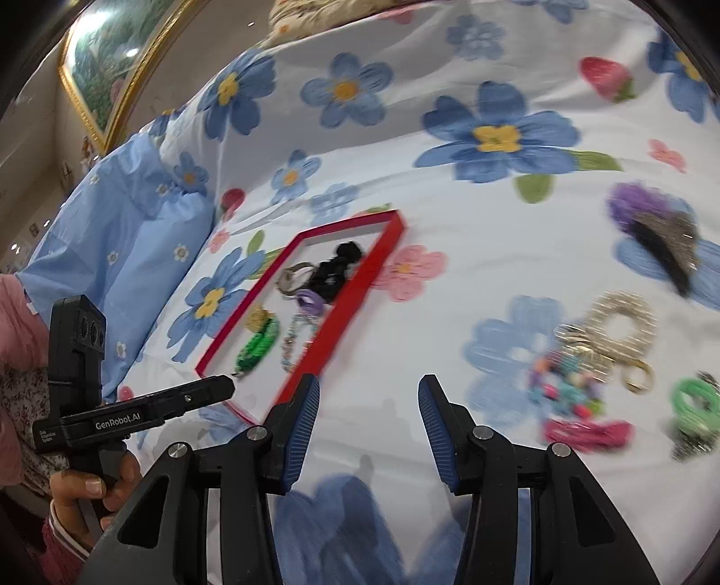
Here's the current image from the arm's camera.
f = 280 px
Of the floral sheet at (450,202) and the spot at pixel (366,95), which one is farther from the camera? I'd go with the spot at pixel (366,95).
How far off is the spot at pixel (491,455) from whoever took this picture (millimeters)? 65 mm.
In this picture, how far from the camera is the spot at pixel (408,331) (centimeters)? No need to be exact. The camera is 23 cm from the spot at pixel (408,331).
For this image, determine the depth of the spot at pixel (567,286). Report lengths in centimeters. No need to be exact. It's 18 cm away.
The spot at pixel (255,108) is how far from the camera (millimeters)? 458 mm from the camera.
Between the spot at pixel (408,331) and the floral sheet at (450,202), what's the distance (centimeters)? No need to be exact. Somewhere around 19 cm.
